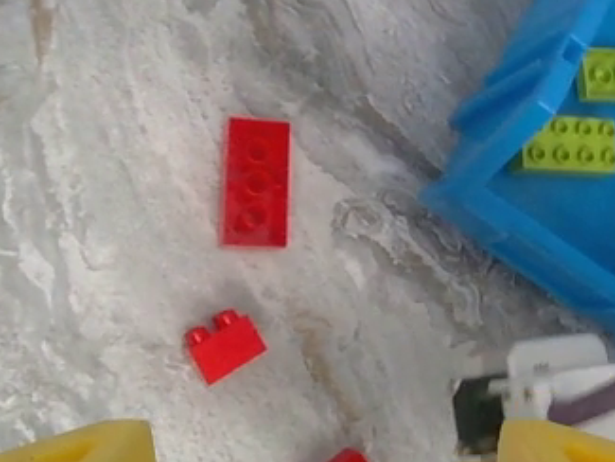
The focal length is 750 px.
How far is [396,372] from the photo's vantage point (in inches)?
15.70

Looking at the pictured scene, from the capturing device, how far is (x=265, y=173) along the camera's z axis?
36.9cm

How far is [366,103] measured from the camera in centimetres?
41.3

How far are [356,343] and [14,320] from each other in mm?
170

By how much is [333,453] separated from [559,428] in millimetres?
312

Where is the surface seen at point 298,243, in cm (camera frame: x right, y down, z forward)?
(-0.5, 0.6, 39.3)

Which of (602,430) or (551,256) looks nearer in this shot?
(602,430)

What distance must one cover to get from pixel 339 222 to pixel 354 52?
0.321 ft

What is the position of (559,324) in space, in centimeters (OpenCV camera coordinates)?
(14.5, 5.3, 42.9)

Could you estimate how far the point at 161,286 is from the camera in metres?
0.371

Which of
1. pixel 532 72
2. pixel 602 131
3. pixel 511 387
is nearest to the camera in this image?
pixel 511 387

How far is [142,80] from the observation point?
38.0 centimetres

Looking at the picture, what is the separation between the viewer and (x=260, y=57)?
0.399m

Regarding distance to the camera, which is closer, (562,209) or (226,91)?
(226,91)

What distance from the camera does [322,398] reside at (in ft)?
1.267

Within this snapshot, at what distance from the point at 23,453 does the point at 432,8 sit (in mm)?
397

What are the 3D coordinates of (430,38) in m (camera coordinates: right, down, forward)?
(0.072, -0.113, 0.429)

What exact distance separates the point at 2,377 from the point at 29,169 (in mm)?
98

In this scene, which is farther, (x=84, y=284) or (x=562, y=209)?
(x=562, y=209)

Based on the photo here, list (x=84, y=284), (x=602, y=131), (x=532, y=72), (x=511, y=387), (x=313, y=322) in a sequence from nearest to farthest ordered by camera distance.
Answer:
1. (x=511, y=387)
2. (x=532, y=72)
3. (x=84, y=284)
4. (x=313, y=322)
5. (x=602, y=131)

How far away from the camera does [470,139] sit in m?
0.386

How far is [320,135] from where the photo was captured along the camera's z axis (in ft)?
1.323

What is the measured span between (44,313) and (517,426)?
1.005 ft
